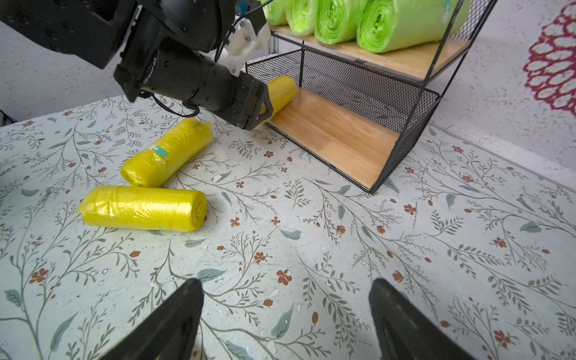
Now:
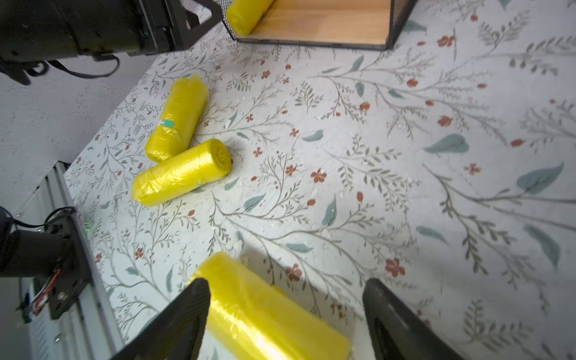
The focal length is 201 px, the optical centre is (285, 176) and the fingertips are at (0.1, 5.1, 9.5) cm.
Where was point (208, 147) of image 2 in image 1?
[192, 199]
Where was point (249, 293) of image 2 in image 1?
out of view
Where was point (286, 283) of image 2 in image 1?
out of view
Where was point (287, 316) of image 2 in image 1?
out of view
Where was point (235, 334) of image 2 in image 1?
out of view
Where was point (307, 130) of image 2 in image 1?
[288, 225]
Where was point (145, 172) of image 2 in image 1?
[110, 188]
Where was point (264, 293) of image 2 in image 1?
out of view
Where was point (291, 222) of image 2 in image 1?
[241, 316]
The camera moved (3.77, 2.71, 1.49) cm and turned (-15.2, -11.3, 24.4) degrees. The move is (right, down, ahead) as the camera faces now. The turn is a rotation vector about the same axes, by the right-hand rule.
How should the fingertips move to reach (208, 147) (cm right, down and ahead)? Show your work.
Match in image 1: (192, 199)
Lens distortion: small
Without the rotation = (192, 199) rotated by (15.2, 11.3, -24.4) degrees = (242, 173)
Shift in x = 242 - 208 = 34 px
Pixels from centre = 242 - 285 = -43 px
Depth = (focal length * move right - pixels from centre * move ahead) / shift = (201 * 3.77 - (-43) * 1.49) / 34 = (757.77 - (-64.07)) / 34 = 821.84 / 34 = 24.2 cm
Right of the camera: about -9.3 cm
Down from the camera: about -3.2 cm
From the fingertips = (right, down, depth) - fingertips = (-9.3, -3.2, 24.2) - (0.1, 5.1, 9.5) = (-9.4, -8.3, 14.7) cm
Would the fingertips close on that exact spot? no
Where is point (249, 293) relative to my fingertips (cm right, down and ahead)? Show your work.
Match in image 1: out of view, so can't triangulate
Estimated depth: about 16.0 cm
Right of the camera: about -2.9 cm
Down from the camera: about 8.7 cm
From the fingertips = (right, down, depth) - fingertips = (-2.9, 8.7, 16.0) - (0.1, 5.1, 9.5) = (-3.0, 3.6, 6.5) cm
Would the fingertips close on that exact spot? no
